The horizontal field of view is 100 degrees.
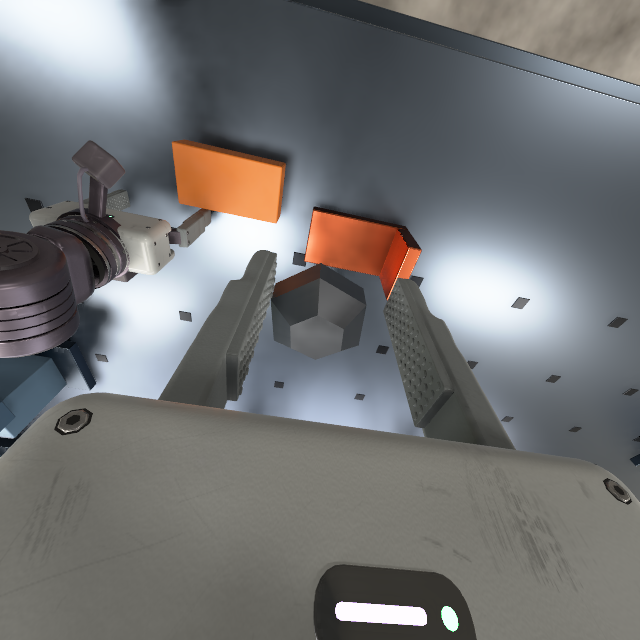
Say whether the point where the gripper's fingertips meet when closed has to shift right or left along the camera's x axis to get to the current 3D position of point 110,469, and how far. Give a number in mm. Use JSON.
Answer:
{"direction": "left", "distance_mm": 36}

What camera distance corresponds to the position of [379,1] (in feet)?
2.679

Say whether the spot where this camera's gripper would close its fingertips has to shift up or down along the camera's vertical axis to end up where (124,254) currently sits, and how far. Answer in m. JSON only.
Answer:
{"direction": "up", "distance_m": 0.042}

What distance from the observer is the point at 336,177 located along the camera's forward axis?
1.170 feet

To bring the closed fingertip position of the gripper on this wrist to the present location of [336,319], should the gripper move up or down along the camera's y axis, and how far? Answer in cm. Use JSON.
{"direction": "down", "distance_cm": 2.3}

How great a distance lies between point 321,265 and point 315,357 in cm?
4.8

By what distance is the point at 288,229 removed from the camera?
0.401 m

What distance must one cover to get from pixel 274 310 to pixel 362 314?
0.148 ft

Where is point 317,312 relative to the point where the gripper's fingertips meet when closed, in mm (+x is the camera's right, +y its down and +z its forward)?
(-9, 20, -20)

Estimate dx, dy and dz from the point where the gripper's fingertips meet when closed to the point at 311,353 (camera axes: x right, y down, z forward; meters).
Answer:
(-0.012, 0.041, -0.004)

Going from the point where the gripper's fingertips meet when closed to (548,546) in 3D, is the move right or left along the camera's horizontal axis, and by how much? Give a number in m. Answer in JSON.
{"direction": "right", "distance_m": 0.027}

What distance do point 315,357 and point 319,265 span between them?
48mm

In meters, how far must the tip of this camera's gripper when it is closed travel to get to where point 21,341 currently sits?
0.230

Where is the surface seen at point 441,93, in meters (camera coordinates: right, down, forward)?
(0.138, -0.257, 0.302)

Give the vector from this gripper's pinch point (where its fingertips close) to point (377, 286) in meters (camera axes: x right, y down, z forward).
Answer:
(0.092, -0.034, 0.313)

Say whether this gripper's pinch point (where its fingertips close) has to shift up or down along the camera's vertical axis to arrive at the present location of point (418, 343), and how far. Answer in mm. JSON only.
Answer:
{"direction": "down", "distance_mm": 32}

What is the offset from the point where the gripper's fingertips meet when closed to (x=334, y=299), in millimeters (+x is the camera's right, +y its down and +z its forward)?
(0, 14, -17)

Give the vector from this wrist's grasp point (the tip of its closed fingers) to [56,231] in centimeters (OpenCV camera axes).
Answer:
(-22.0, -4.8, 7.0)

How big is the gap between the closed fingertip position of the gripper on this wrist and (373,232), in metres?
0.268

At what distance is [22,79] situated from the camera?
305 mm
